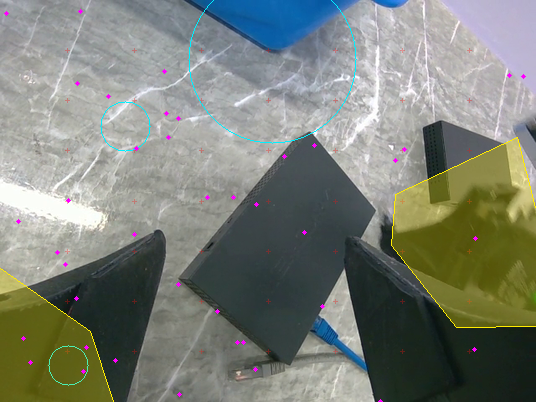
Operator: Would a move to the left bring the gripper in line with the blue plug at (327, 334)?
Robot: no
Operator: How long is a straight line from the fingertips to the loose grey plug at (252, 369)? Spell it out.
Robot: five inches
